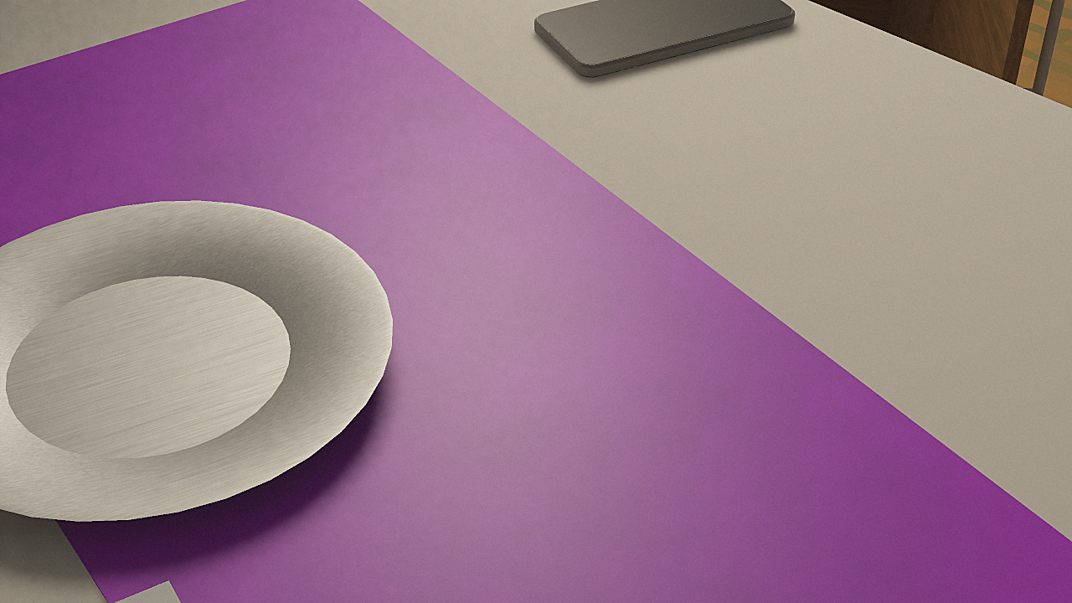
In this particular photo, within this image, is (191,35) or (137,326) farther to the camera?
(191,35)

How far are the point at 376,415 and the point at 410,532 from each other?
6.9cm

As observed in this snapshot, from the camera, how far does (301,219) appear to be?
2.416 ft

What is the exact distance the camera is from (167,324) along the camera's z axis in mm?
693

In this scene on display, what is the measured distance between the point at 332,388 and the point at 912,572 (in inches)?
9.57

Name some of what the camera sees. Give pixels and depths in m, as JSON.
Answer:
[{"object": "phone", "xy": [652, 29], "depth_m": 0.899}]

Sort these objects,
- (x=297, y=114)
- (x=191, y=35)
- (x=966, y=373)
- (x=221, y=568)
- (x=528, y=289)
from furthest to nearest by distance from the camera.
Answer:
(x=191, y=35) → (x=297, y=114) → (x=528, y=289) → (x=966, y=373) → (x=221, y=568)

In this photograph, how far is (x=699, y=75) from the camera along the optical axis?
874 millimetres

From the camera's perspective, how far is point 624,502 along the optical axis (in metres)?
0.61

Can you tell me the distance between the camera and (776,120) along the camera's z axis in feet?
2.75

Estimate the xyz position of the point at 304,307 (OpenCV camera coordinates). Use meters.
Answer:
(-0.103, 0.003, 0.696)

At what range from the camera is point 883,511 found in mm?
608

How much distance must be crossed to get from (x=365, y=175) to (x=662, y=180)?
15.1 centimetres

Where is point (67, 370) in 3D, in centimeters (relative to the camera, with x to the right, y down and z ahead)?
(-20.1, 3.0, 66.8)

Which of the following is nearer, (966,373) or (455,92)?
(966,373)

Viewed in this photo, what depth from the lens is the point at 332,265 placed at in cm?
71.1

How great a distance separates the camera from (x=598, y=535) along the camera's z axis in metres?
0.60

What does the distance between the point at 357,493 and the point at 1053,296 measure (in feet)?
1.10
